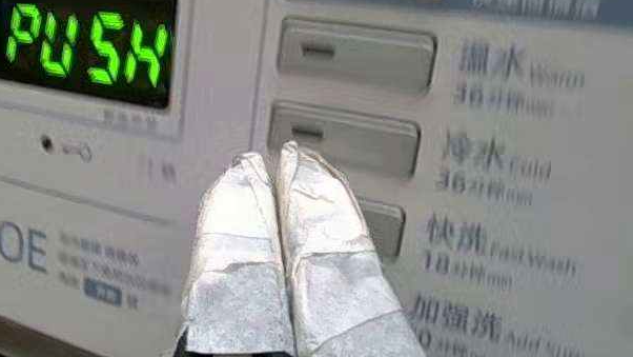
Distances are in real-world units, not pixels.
The Euclidean distance from the spot at pixel [322, 47] to the spot at pixel [271, 214] measures 5.1 cm.
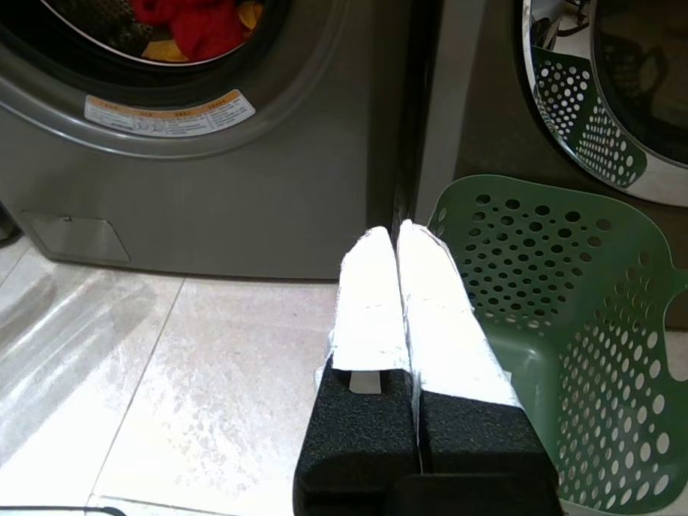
The Euclidean distance from the spot at pixel [127, 55] to the spot at pixel [539, 409] measures 82.1 cm.
